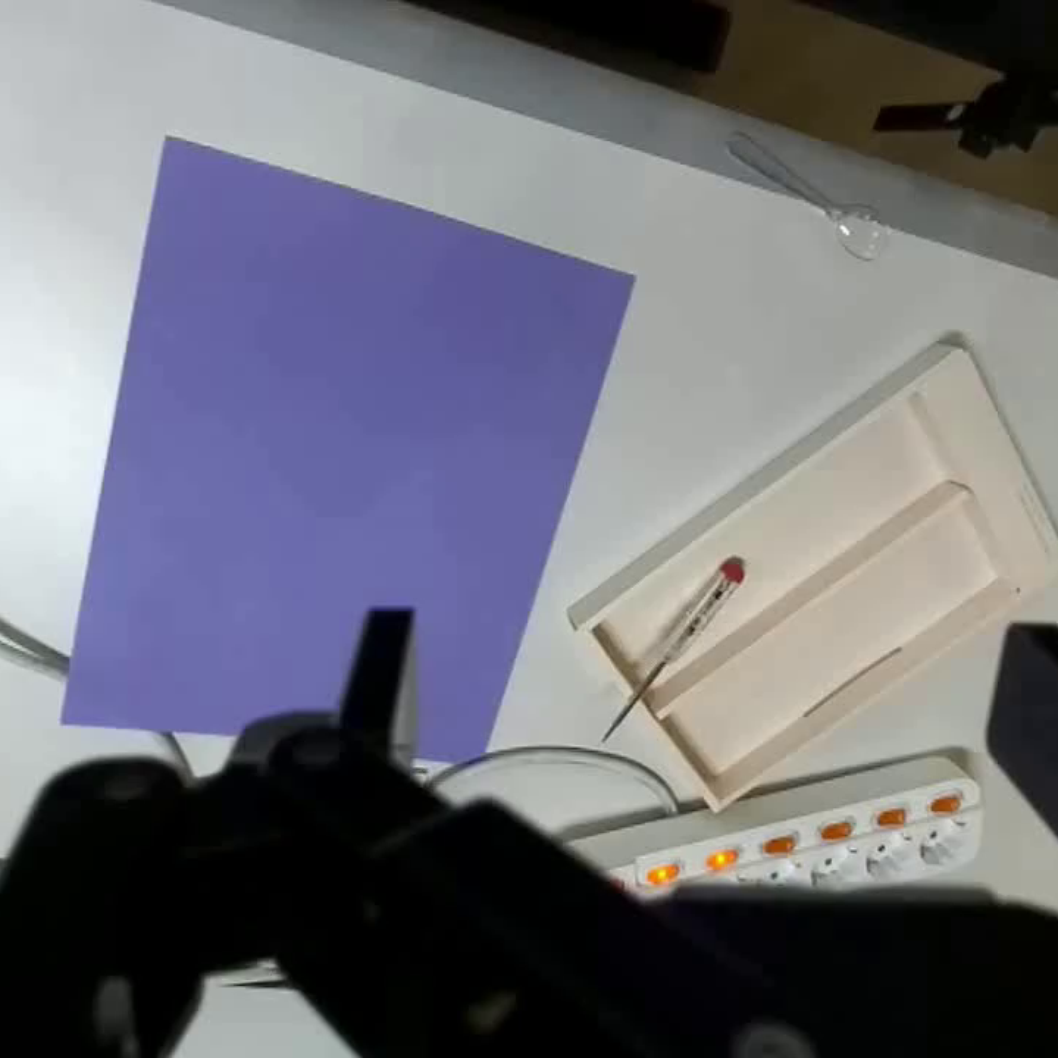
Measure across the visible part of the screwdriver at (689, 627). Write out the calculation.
Real size ≈ 15.1 cm
Endpoints: (603, 741), (741, 560)
Apparent size = √((741 − 603)² + (741 − 560)²) = 228 px
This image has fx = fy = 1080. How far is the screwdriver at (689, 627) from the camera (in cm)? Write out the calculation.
Distance = focal length × real size ÷ apparent size = 1080 × 15.1 ÷ 228 = 71.5 cm
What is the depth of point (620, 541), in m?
0.671
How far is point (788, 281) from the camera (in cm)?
63.2
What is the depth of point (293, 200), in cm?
55.6
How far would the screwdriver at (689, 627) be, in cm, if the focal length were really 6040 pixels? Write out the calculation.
Distance = focal length × real size ÷ apparent size = 6040 × 15.1 ÷ 228 = 400.0 cm
